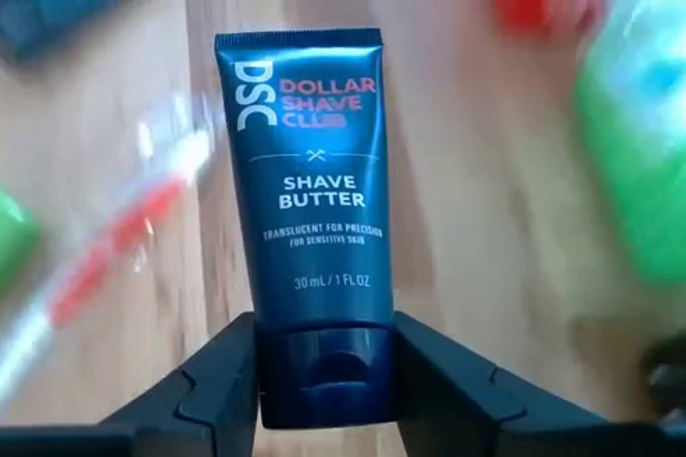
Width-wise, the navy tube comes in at 3.1 cm.
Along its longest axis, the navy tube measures 8.2 cm.
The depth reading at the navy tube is 9.8 cm.
